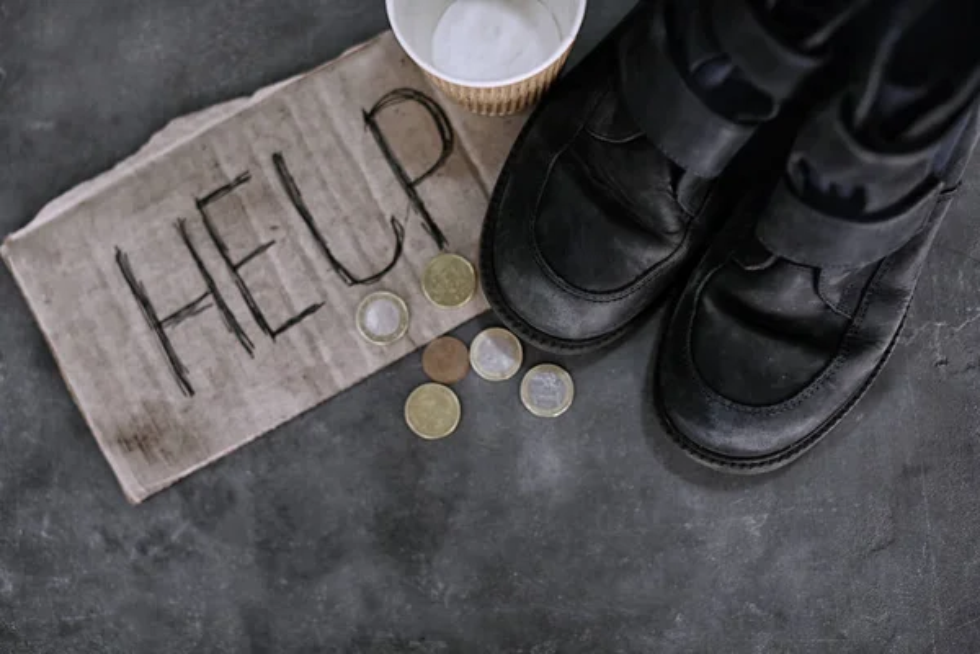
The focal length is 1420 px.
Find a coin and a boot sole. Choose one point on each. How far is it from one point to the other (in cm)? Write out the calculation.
Coin: at (433, 411), depth ~ 62.9 cm
Boot sole: at (779, 455), depth ~ 60.0 cm
Difference in the image plane ~ 14.8 cm
Depth difference = 62.9 - 60.0 = 2.9 cm
Distance = sqrt(difference in the image plane**2 + depth difference**2) = sqrt(14.8**2 + 2.9**2) = 15.1 cm
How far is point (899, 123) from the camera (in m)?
0.511
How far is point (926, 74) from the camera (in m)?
0.508
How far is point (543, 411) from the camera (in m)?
0.628
